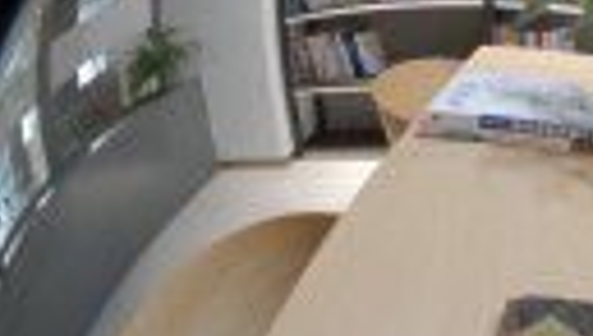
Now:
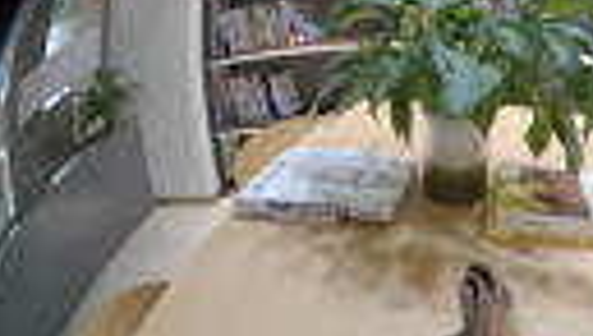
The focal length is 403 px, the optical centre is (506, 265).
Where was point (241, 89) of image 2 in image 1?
[321, 47]
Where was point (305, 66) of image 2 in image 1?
[397, 24]
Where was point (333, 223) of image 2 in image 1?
[567, 148]
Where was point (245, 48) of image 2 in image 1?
[329, 4]
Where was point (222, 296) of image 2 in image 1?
[457, 221]
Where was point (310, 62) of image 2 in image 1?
[398, 21]
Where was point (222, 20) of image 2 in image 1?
out of view
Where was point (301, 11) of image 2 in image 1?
out of view
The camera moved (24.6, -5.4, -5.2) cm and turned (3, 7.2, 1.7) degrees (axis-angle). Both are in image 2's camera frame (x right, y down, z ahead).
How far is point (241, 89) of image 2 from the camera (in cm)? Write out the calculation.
Match in image 1: (321, 47)
Lens distortion: too large to triangulate
Estimated depth ≈ 169.1 cm
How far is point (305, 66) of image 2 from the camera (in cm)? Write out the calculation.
Match in image 1: (397, 24)
Lens distortion: too large to triangulate
Estimated depth ≈ 181.7 cm
